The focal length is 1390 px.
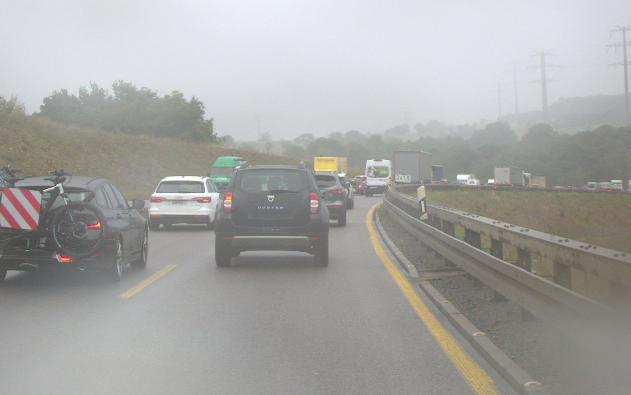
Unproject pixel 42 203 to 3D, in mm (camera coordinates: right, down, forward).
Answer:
(-3343, 76, 17029)

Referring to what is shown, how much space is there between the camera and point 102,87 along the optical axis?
17.0m

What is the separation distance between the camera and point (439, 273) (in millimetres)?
20204

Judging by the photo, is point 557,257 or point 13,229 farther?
point 13,229

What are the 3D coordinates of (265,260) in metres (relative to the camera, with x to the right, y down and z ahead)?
(-0.77, 0.95, 21.14)

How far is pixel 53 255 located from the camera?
17.0 meters

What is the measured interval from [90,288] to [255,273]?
4371 millimetres

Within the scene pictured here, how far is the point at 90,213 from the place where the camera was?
56.3 feet

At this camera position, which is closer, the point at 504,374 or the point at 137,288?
the point at 504,374

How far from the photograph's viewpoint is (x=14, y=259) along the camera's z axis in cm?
1692

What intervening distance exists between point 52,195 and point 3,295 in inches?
52.8

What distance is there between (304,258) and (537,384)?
462 inches

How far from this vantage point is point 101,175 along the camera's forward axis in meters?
17.1

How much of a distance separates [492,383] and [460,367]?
0.85m

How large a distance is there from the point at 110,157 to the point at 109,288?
5.23 ft

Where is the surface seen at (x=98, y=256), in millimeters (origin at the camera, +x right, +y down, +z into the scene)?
(-2718, 731, 17452)

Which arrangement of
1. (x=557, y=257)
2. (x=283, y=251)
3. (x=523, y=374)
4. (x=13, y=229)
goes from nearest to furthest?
(x=523, y=374) < (x=557, y=257) < (x=13, y=229) < (x=283, y=251)

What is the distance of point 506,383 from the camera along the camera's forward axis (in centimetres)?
991

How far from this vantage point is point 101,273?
17169 millimetres

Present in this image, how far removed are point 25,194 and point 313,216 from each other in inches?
213

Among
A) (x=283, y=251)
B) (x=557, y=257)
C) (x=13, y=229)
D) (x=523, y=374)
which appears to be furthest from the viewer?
(x=283, y=251)

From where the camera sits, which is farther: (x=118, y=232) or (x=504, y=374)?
(x=118, y=232)

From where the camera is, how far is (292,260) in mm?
21166
